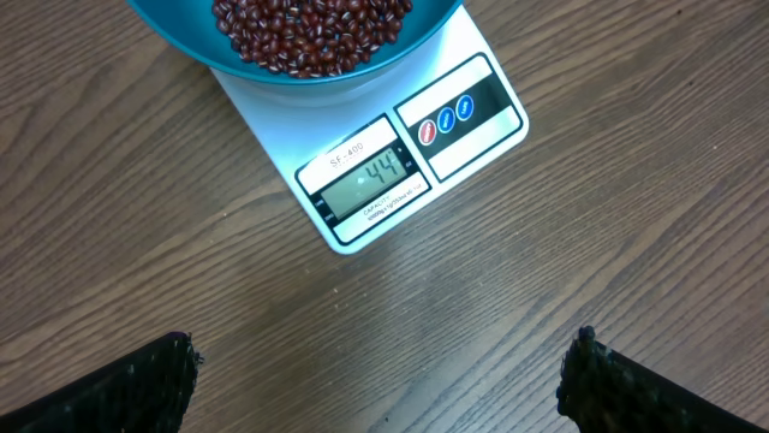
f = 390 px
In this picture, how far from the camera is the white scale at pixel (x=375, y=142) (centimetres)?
about 24.1 cm
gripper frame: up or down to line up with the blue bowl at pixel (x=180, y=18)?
up
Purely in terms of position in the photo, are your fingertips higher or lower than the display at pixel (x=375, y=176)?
lower
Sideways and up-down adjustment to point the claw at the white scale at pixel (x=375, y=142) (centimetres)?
left 0.6 cm, up 0.8 cm
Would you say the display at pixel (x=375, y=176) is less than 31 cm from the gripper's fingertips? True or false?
true
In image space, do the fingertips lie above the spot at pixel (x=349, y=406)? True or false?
true
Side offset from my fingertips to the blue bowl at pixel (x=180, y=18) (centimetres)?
left 10.0 cm
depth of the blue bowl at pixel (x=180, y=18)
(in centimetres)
about 19.0 cm
